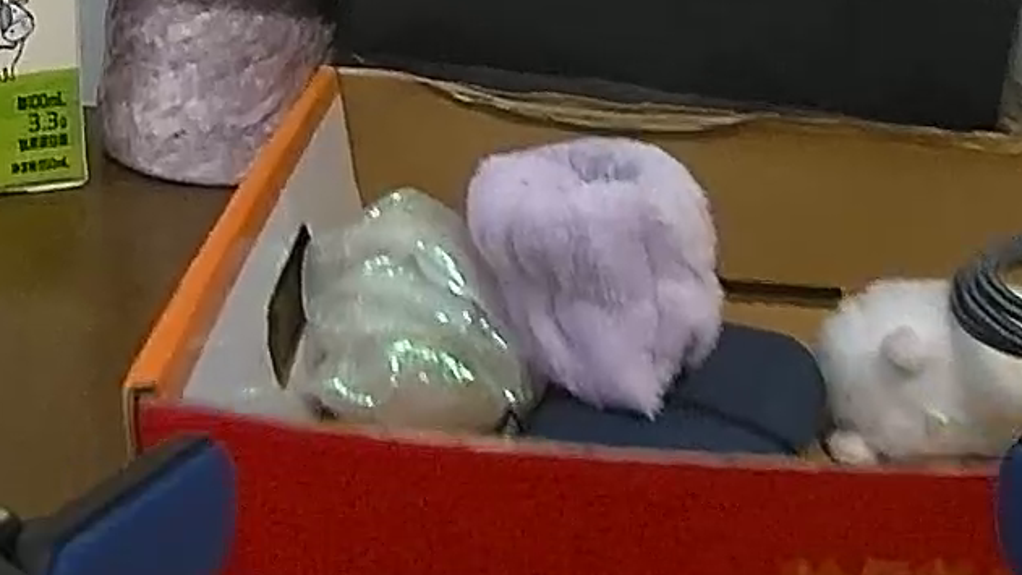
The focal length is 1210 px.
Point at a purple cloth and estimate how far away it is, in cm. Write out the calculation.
Location: (591, 238)
Edge pixels: (503, 301), (717, 253)
Size in the image = √((717 - 503)² + (301 - 253)²) = 219 px
Physical size ≈ 5.3 cm
Distance from the camera = focal length × physical size / size in the image = 1210 × 5.3 / 219 = 29.3 cm
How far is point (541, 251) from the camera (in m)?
0.277
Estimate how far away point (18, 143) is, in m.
0.438
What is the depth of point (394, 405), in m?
0.291
